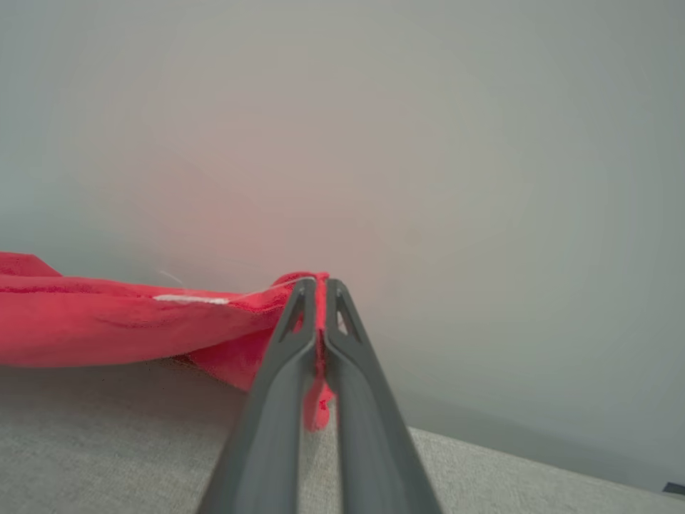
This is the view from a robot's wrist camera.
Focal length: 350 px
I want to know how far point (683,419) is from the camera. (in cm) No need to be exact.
35 centimeters

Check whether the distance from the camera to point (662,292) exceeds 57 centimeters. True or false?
false

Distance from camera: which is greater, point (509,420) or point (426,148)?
point (509,420)

